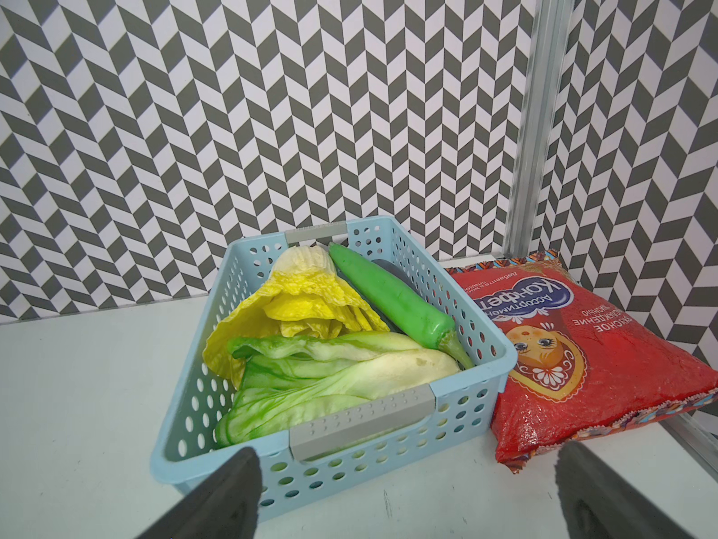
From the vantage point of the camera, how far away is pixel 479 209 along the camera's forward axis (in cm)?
46.1

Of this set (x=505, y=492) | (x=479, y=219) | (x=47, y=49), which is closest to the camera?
(x=505, y=492)

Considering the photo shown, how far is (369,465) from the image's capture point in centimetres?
20.1

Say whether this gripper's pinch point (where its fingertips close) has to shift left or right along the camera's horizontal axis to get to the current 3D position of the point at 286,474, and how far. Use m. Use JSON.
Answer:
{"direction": "left", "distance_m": 0.051}

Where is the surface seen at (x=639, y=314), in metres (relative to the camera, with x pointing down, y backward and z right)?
(0.045, -0.298, 0.305)

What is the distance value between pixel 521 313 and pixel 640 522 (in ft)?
0.816

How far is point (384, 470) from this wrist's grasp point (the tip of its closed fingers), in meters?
0.146

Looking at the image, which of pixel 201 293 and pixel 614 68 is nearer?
pixel 614 68

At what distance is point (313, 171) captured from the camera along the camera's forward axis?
41.9cm

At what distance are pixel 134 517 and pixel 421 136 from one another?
1.476 ft

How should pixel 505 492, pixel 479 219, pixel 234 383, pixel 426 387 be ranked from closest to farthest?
1. pixel 426 387
2. pixel 505 492
3. pixel 234 383
4. pixel 479 219

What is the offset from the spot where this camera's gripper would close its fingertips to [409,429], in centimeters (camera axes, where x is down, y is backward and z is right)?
(4.3, -9.7, 2.4)

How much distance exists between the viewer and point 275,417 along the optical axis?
7.80 inches

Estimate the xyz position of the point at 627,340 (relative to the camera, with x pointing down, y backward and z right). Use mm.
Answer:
(57, -240, 235)

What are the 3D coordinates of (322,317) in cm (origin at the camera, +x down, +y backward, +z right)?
(3.7, -24.7, -2.8)

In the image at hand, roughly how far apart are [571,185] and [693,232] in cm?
16.1

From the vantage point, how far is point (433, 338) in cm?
23.0

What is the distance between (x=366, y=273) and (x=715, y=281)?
306 mm

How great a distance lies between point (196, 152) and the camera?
1.312ft

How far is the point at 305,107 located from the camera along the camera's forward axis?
385 mm

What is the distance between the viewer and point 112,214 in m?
0.428

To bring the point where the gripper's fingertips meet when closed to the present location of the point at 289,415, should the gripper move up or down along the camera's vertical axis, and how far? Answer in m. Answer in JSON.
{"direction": "down", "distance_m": 0.035}

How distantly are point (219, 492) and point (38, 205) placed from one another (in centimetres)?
51.7

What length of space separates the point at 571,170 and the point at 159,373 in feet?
1.822

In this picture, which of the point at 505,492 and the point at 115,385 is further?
the point at 115,385

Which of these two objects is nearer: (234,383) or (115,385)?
(234,383)

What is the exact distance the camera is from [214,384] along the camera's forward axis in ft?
0.777
